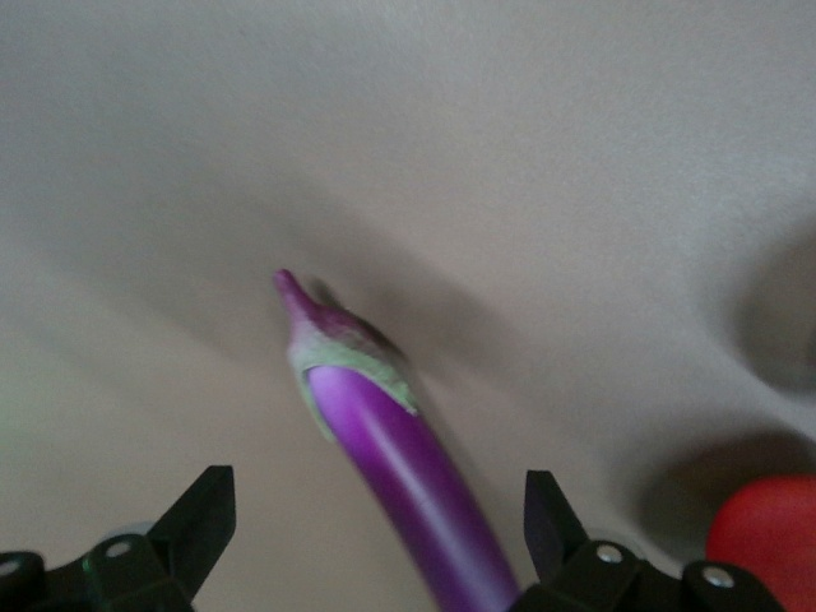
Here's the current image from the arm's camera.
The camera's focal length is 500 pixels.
measured fingertip distance to the eggplant @ x=395, y=458 = 1.6 in
